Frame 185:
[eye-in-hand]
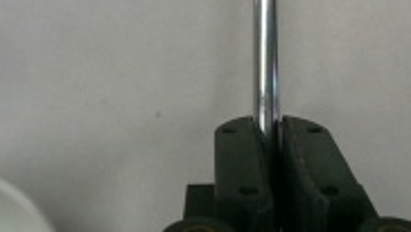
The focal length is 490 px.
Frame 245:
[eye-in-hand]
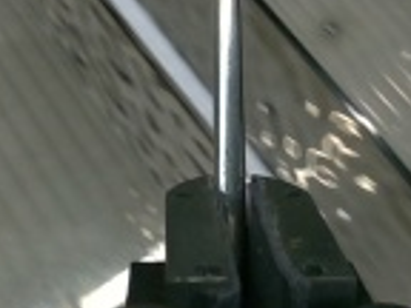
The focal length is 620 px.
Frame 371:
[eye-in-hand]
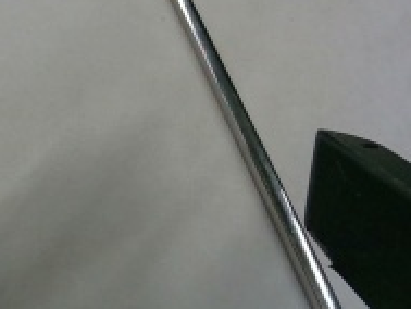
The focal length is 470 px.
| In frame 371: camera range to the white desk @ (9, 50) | 132 mm |
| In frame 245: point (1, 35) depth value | 292 mm |
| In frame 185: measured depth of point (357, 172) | 120 mm |
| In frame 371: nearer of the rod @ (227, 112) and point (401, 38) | the rod @ (227, 112) |
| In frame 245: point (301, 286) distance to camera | 73 mm |
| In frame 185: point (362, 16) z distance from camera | 120 mm |
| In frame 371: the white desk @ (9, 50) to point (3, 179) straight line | 38 mm |
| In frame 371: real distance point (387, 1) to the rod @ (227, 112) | 73 mm |
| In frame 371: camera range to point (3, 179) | 128 mm |
